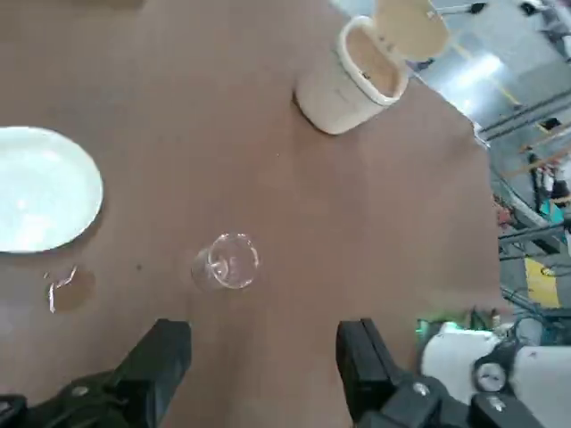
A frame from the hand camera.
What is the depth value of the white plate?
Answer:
34.4 cm
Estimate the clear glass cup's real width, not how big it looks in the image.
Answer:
8.8 cm
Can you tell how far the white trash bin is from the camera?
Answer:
54.4 cm
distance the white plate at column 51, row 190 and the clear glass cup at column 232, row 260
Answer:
21.4 cm
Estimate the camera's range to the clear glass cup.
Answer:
45.0 cm
